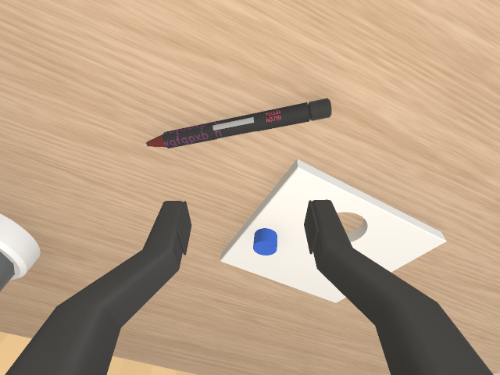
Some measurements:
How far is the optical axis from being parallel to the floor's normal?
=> 42 degrees
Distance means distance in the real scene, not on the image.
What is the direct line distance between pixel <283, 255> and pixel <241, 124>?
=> 11 centimetres
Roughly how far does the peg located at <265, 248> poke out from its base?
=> 1 centimetre
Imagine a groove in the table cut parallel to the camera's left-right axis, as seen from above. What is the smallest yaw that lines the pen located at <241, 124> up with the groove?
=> 15 degrees
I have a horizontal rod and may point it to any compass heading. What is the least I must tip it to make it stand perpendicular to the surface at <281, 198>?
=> 90 degrees
